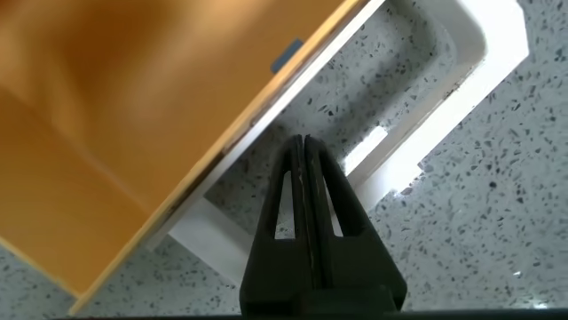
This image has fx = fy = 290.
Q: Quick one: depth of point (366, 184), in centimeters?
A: 11.7
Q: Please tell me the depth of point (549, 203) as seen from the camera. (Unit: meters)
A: 0.158
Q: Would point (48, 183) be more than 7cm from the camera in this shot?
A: Yep
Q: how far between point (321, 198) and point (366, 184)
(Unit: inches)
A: 1.2
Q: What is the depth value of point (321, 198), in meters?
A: 0.094
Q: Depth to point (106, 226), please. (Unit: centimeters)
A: 12.6
